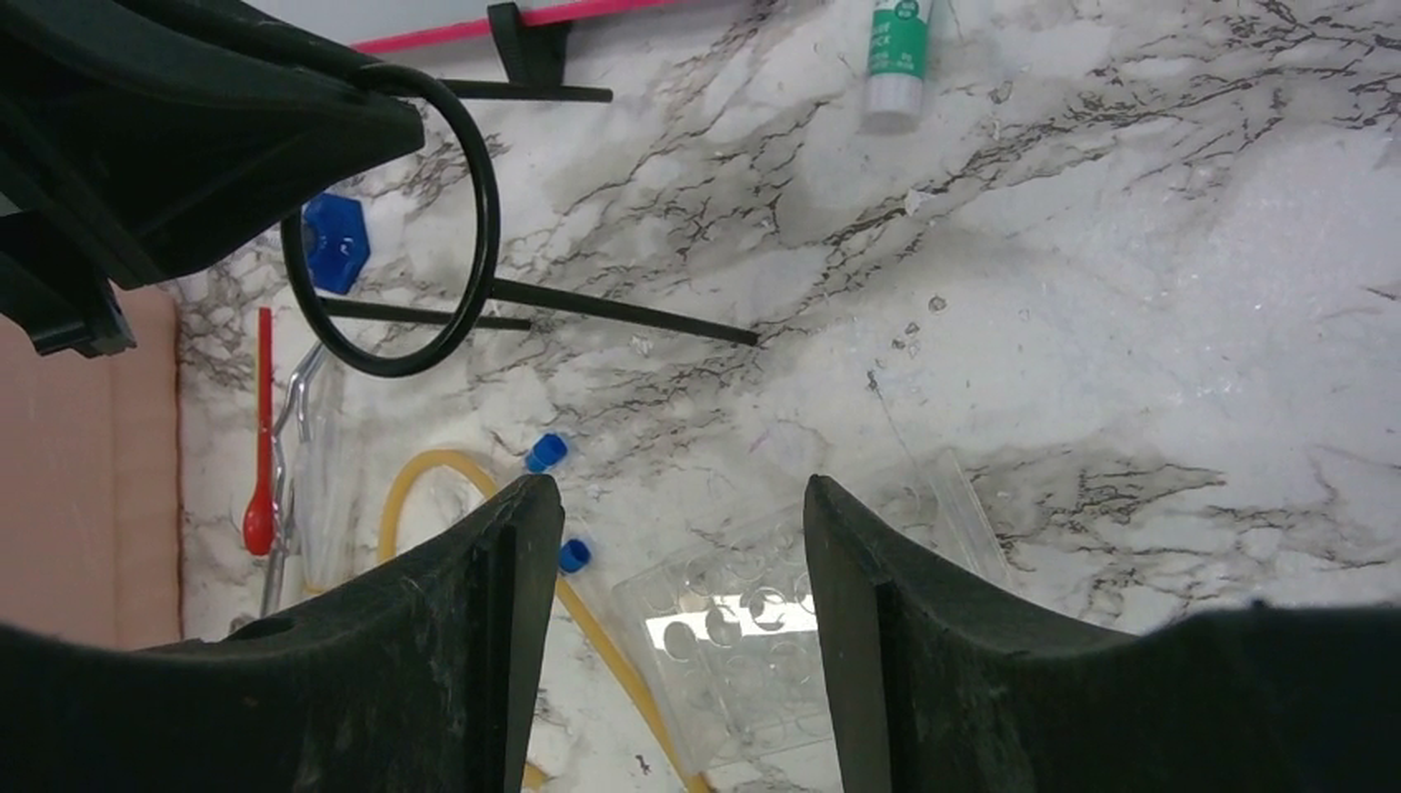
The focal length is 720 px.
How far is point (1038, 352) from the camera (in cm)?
23.6
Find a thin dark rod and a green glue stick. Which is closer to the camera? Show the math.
Thin dark rod: pixel (517, 293), depth: about 30.4 cm
Green glue stick: pixel (897, 94), depth: about 23.5 cm
Depths: 23.5 < 30.4
Answer: green glue stick
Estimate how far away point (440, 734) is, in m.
0.083
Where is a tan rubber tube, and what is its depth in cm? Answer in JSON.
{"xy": [445, 458], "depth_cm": 34.8}
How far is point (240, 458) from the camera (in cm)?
43.3
